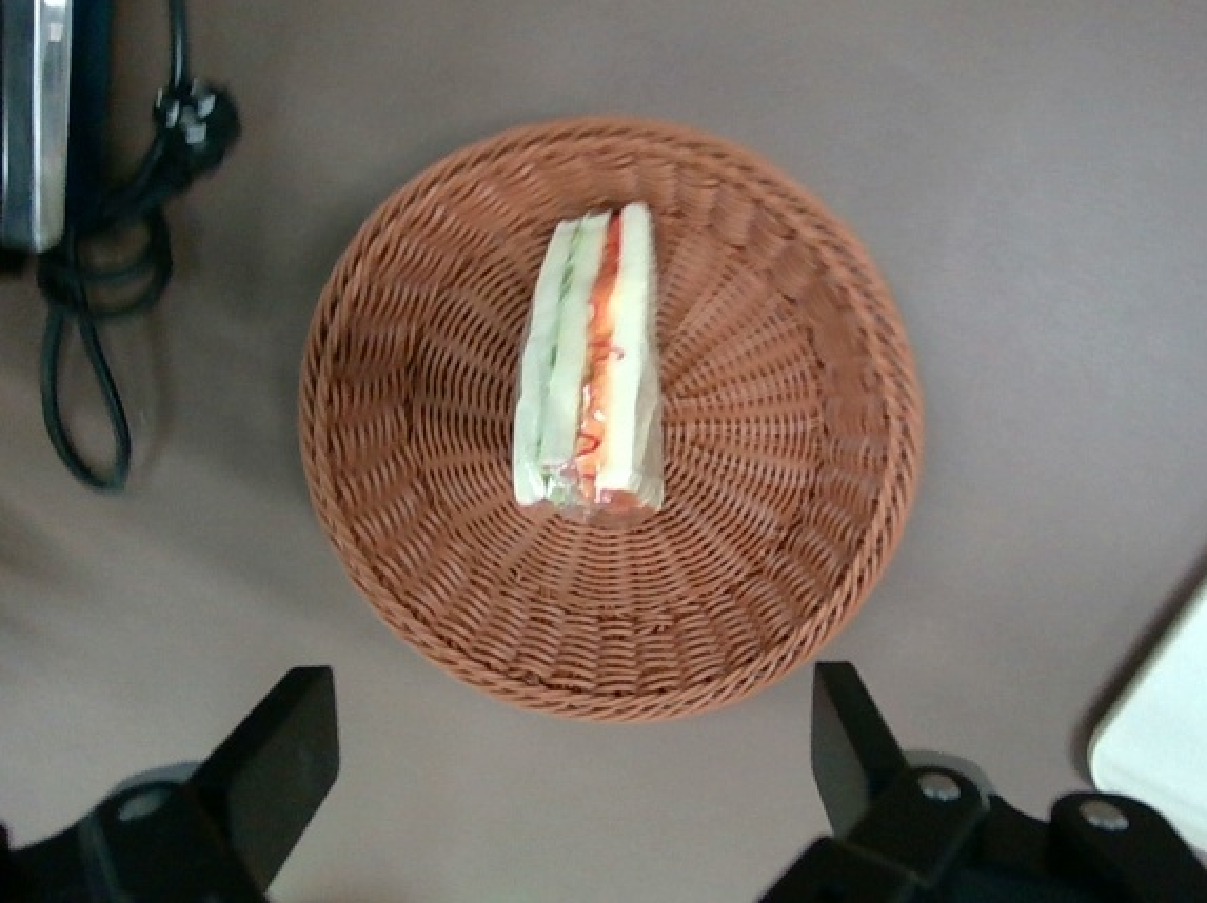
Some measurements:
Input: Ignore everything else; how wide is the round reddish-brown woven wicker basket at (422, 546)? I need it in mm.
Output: Probably around 291 mm.
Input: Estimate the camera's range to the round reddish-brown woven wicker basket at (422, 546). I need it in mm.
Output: About 427 mm from the camera.
